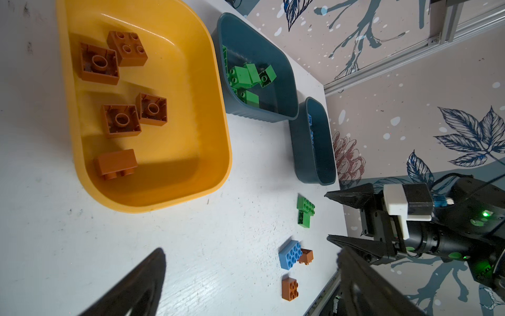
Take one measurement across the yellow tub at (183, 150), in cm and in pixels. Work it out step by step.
Physical size ≈ 16.6 cm
Edges: (68, 110), (221, 90)
Size in the image = √((221 − 68)² + (110 − 90)²) = 154 px
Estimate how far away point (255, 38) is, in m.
0.38
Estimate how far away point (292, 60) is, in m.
0.64
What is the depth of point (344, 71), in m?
0.78
